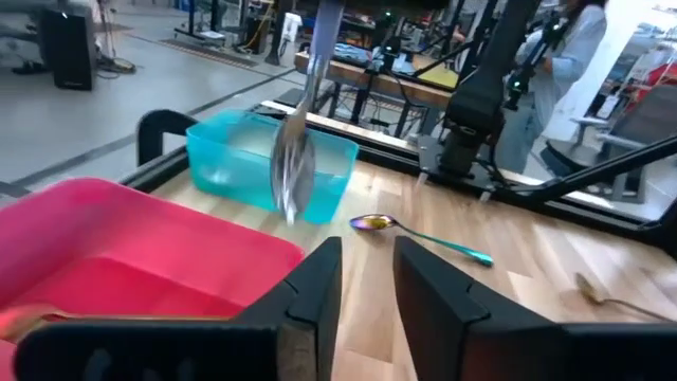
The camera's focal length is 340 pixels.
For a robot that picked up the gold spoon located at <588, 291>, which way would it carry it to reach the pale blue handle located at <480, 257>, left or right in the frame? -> Left.
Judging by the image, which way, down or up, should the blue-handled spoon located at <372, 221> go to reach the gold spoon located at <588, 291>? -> Down.
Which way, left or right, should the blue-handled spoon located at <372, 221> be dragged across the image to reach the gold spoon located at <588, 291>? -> Right.
